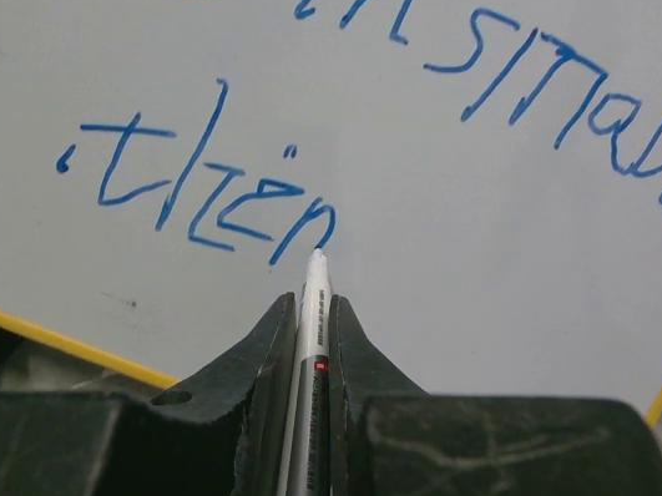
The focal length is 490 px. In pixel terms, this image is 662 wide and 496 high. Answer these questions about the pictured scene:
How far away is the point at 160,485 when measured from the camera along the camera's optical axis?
44 millimetres

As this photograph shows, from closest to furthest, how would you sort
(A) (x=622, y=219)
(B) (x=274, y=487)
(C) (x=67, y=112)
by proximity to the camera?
(B) (x=274, y=487) < (C) (x=67, y=112) < (A) (x=622, y=219)

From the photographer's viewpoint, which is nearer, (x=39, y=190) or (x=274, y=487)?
(x=274, y=487)

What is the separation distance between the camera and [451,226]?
20.3cm

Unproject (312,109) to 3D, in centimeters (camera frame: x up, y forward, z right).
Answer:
(5.4, 19.2, -0.7)

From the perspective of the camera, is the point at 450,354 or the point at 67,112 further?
the point at 450,354

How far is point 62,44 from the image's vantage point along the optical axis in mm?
182

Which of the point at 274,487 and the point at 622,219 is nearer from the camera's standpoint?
the point at 274,487

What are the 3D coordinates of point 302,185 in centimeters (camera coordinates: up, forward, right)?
(2.5, 19.7, -1.1)

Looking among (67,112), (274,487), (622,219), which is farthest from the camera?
(622,219)

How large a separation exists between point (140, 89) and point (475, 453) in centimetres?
19.0

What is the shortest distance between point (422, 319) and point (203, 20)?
0.483 feet

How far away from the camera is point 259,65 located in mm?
188

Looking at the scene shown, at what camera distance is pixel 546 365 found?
217 millimetres

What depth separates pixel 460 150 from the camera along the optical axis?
7.82 inches

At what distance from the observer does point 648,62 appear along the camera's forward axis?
0.198m

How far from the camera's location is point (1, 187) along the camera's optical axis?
0.621ft

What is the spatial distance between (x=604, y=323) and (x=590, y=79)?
0.343 feet

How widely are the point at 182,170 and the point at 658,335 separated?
0.719 ft

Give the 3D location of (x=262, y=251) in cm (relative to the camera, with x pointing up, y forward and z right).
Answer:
(-0.1, 20.0, -2.8)

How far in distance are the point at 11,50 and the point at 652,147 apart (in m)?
0.257

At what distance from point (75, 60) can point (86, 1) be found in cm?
2.2

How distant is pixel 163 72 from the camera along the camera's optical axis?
18.6 cm
